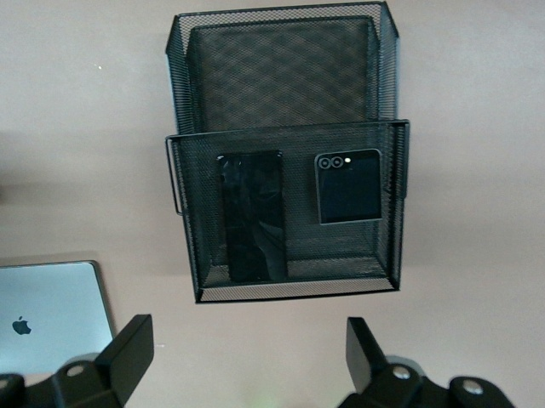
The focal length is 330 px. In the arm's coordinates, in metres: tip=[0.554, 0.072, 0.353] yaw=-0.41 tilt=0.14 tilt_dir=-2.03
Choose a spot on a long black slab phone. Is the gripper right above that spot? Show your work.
Long black slab phone: pixel (252, 217)
Going straight down, the gripper lands at: (264, 209)
Offset right in the picture ≈ -0.014 m
Offset up in the picture ≈ -0.008 m
Picture right, in the arm's axes = (cos(yaw), sin(yaw)) = (cos(-0.41), sin(-0.41)) = (0.917, -0.399)
Picture up, in the arm's axes = (-sin(yaw), cos(yaw)) = (0.399, 0.917)
Move = offset right * picture right + offset up * picture up = -0.014 * (0.917, -0.399) + (-0.008) * (0.399, 0.917) = (-0.016, -0.002) m
Target = tip + move = (0.554, 0.072) + (-0.016, -0.002) = (0.538, 0.070) m
Distance to move = sqrt((-0.016)^2 + (-0.002)^2) = 0.016 m
Lined up (within 0.02 m)? 0.016 < 0.02, so yes
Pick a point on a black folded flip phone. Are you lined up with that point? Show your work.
Black folded flip phone: pixel (348, 187)
Going straight down, the gripper lands at: (264, 209)
Offset right in the picture ≈ 0.094 m
Offset up in the picture ≈ 0.025 m
Picture right, in the arm's axes = (cos(yaw), sin(yaw)) = (cos(-0.41), sin(-0.41)) = (0.917, -0.399)
Picture up, in the arm's axes = (-sin(yaw), cos(yaw)) = (0.399, 0.917)
Move = offset right * picture right + offset up * picture up = 0.094 * (0.917, -0.399) + 0.025 * (0.399, 0.917) = (0.096, -0.015) m
Target = tip + move = (0.554, 0.072) + (0.096, -0.015) = (0.650, 0.057) m
Distance to move = sqrt(0.096^2 + (-0.015)^2) = 0.097 m
Lined up (within 0.02 m)? 0.097 >= 0.02, so no
